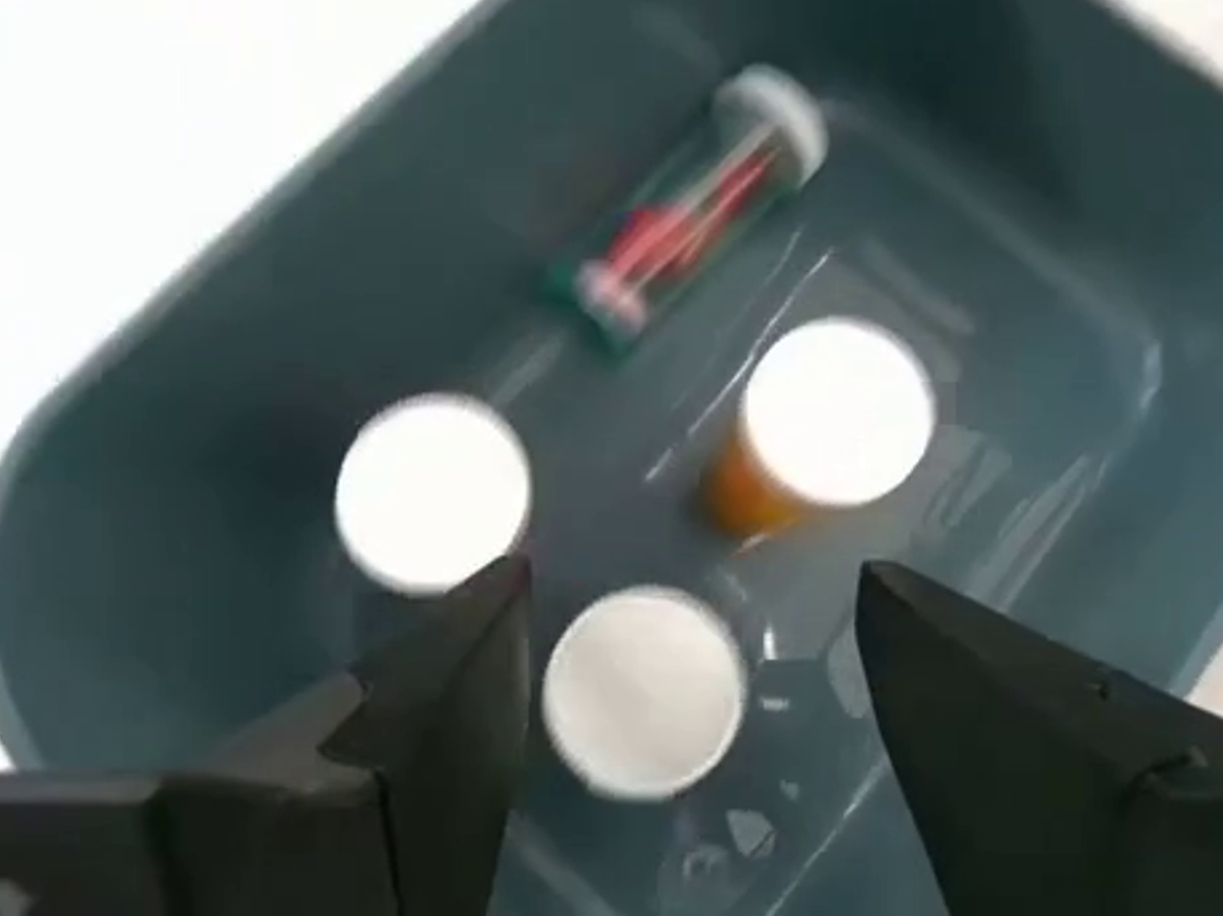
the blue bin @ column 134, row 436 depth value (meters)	0.111
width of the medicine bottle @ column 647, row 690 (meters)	0.027
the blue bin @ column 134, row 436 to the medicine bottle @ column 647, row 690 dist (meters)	0.074
